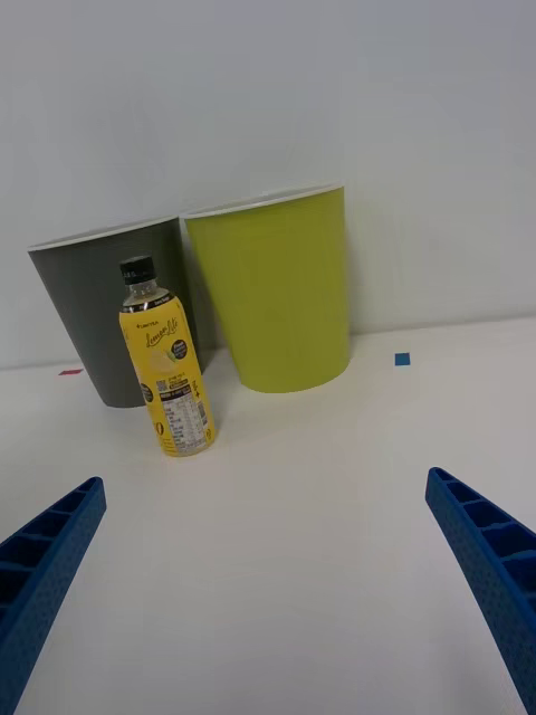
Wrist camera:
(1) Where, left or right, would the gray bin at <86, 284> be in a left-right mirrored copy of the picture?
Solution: Right
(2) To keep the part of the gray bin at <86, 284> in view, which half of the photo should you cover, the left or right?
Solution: Right
